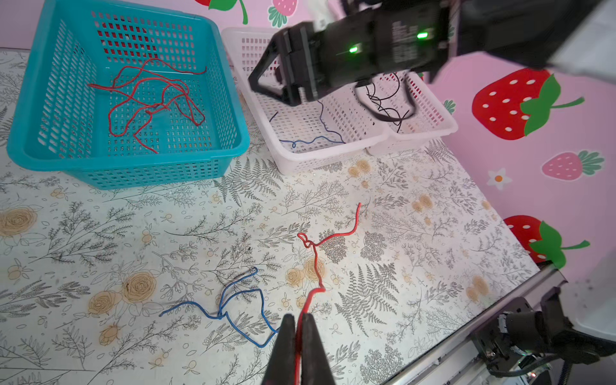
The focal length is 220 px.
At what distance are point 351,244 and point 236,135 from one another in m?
0.283

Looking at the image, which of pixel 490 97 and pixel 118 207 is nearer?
pixel 118 207

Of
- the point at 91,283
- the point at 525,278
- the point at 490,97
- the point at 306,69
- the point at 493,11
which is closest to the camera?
the point at 493,11

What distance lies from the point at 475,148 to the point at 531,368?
571 millimetres

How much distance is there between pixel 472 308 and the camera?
439 millimetres

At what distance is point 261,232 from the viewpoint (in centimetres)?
38.3

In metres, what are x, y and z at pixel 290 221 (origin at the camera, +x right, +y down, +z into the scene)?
(-0.017, 0.034, 0.409)

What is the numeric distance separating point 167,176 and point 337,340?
363 mm

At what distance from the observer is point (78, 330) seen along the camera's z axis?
0.846ft

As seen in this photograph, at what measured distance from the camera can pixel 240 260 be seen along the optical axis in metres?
0.350

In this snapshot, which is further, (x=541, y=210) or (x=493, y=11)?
(x=541, y=210)

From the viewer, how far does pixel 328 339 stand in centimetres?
33.4

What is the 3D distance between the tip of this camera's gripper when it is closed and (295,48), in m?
0.228

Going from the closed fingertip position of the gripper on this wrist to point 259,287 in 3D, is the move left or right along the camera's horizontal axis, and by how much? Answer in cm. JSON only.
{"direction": "left", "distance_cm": 6.1}

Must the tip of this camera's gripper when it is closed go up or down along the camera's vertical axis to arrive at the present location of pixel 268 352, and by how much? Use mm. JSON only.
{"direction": "down", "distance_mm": 148}

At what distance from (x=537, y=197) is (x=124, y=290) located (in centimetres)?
93.7

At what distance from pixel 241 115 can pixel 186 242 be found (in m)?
0.209

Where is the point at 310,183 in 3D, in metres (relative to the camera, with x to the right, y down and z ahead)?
(0.025, -0.038, 0.467)

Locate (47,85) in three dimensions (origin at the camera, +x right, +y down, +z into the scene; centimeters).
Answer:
(-34.3, -15.0, 29.4)

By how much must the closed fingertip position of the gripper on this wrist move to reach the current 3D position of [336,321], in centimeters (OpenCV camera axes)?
(6.1, 13.1, 25.5)

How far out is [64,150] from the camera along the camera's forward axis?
294mm

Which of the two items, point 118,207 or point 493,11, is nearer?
point 493,11

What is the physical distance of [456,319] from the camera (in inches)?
16.41

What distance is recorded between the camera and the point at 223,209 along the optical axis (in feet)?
1.252

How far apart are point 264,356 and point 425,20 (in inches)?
15.47

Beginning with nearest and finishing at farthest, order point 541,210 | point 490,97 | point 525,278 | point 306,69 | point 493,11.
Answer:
point 493,11 → point 306,69 → point 525,278 → point 541,210 → point 490,97

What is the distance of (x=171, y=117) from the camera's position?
0.436 metres
